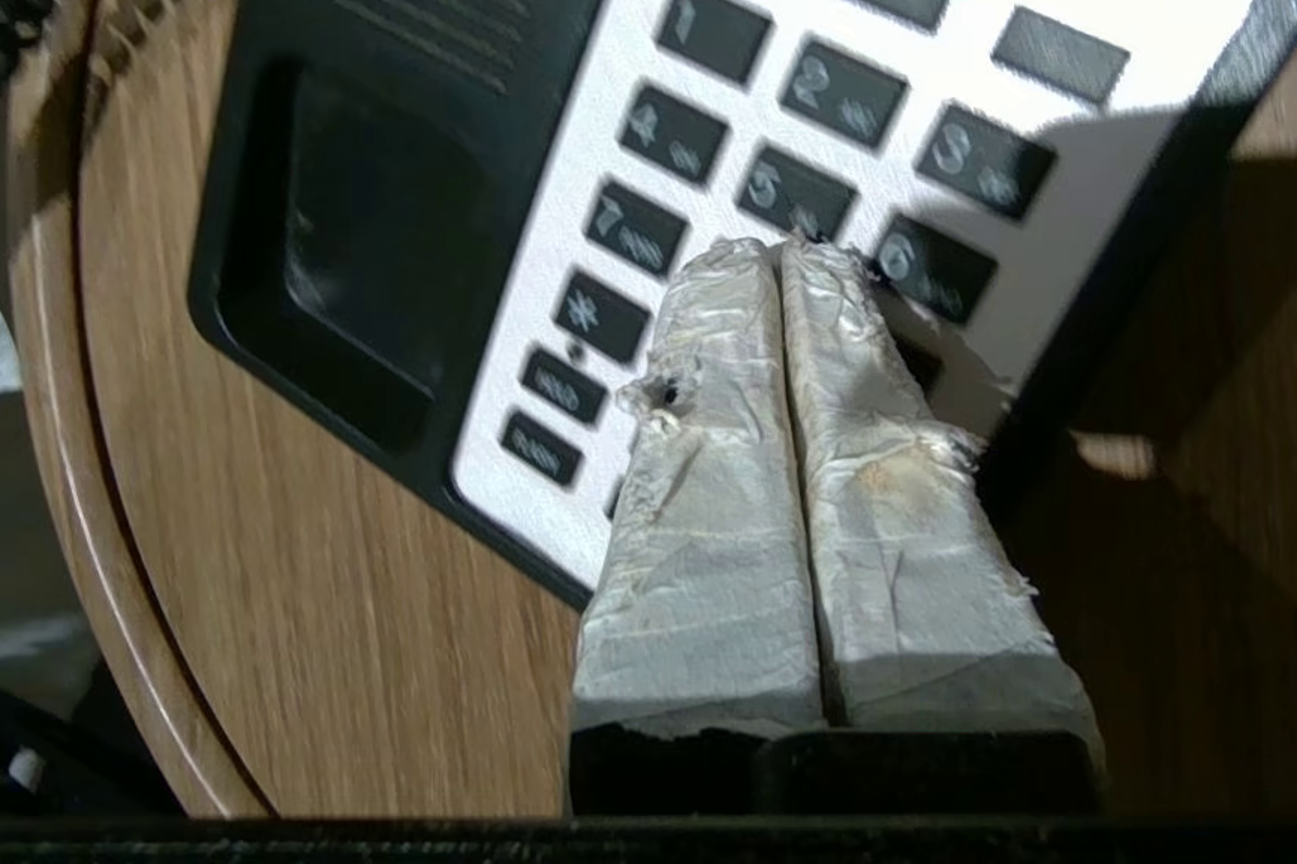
**Question:** What's your best estimate of how long the keys is? Use mm.
**Answer:** 14 millimeters

**Question:** How far does the camera sit from the keys? Use mm.
**Answer:** 119 millimeters

